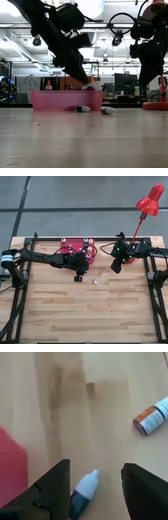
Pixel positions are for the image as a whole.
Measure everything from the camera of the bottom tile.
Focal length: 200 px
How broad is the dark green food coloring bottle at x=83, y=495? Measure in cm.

1.9

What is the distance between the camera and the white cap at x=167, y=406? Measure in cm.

17.8

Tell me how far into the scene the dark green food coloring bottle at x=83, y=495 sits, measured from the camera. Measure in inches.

7.0

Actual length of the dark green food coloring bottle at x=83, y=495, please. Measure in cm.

4.9

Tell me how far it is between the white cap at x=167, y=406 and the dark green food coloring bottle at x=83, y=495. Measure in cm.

11.0

